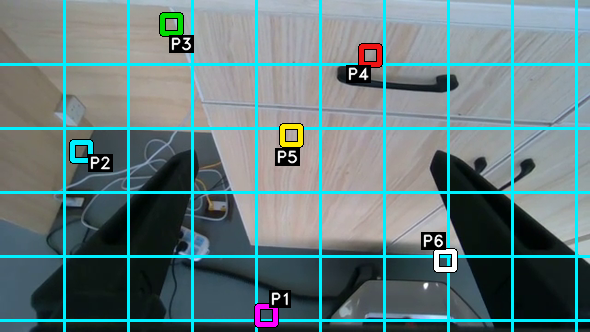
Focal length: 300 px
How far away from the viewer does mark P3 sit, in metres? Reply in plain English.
The depth is 0.797 m.
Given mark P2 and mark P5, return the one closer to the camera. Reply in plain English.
Closer: mark P5
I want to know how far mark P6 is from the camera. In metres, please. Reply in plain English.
That's 1.035 m.
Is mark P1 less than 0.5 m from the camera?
No.
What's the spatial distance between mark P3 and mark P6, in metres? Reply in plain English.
Close to 1.119 m.
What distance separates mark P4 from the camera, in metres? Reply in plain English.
Depth: 0.299 m.
